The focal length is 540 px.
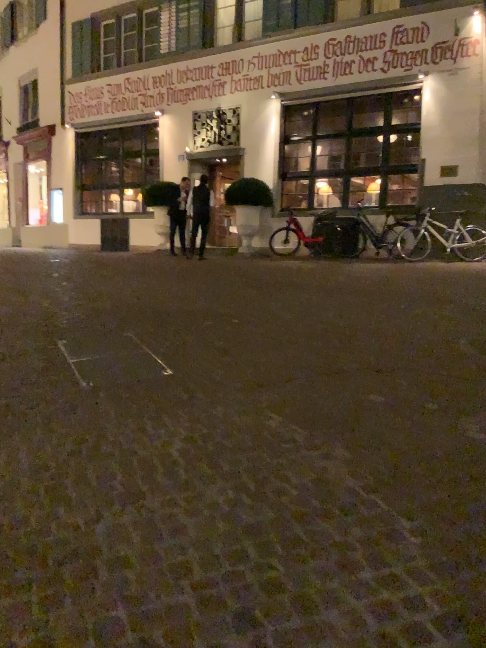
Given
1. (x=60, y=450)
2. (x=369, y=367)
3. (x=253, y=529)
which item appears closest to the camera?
(x=253, y=529)

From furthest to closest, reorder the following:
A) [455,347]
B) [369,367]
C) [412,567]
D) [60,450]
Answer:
1. [455,347]
2. [369,367]
3. [60,450]
4. [412,567]

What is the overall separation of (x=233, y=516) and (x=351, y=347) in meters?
2.66

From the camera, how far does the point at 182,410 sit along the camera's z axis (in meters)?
3.32

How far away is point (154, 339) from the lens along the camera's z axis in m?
4.88

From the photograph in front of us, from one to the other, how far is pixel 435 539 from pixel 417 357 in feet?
7.84

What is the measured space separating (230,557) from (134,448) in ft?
3.27

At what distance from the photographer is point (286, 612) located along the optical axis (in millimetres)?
1733

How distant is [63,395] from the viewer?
355 cm

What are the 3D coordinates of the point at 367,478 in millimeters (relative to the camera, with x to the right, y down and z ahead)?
(589, 761, 2541)

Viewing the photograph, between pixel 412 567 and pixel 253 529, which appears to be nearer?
pixel 412 567

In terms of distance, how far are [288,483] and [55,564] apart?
1.05 m

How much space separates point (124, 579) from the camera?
1.87 m

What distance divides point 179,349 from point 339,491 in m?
2.41

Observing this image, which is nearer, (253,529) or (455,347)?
(253,529)

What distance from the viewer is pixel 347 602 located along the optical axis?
5.83 feet

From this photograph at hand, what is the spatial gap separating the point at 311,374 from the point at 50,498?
2.15 meters

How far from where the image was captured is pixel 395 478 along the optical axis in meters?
2.54

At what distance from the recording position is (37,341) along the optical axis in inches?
186

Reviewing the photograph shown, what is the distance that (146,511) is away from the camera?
7.43 feet

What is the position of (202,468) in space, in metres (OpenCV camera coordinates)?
(-0.19, 0.74, 2.62)

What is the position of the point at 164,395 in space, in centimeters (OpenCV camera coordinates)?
(-51, 52, 357)
